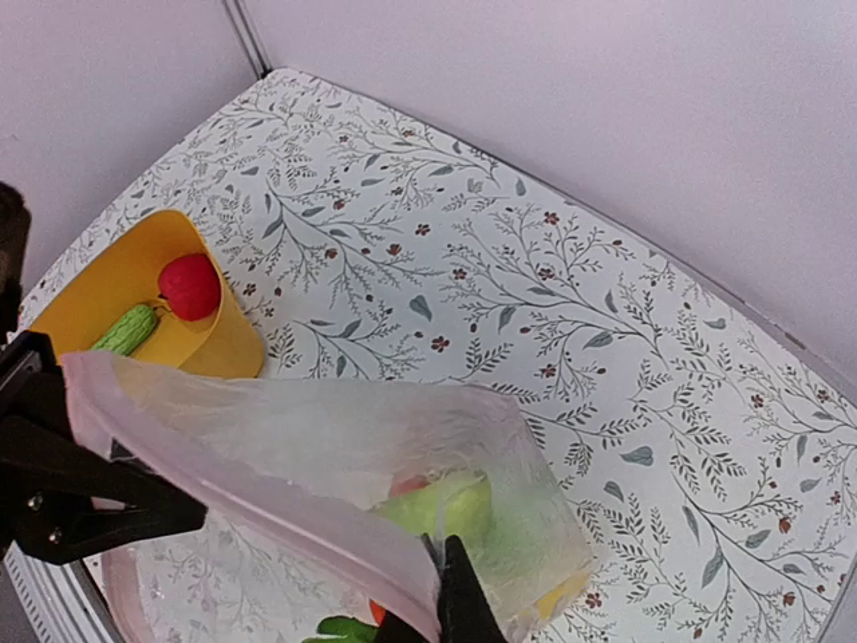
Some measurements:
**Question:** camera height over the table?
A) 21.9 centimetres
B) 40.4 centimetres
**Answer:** B)

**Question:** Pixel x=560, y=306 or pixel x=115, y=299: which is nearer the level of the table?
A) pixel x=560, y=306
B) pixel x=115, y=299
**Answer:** A)

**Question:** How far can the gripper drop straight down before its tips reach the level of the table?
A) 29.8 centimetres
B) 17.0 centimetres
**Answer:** A)

